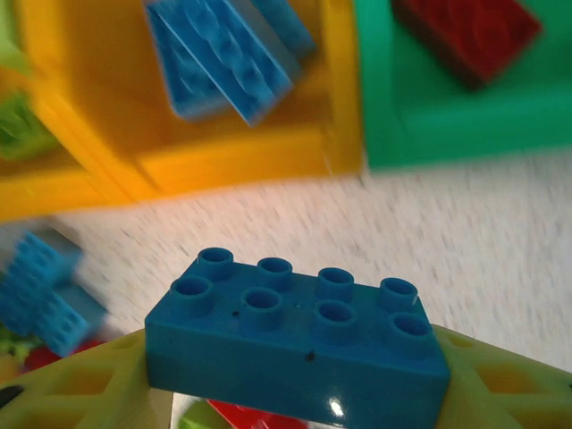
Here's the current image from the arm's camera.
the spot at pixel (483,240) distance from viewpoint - 178 millimeters
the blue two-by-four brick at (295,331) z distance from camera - 75 millimeters
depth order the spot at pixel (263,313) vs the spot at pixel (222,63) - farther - the spot at pixel (222,63)
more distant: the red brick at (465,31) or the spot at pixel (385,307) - the red brick at (465,31)
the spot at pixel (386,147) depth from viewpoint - 146 millimeters
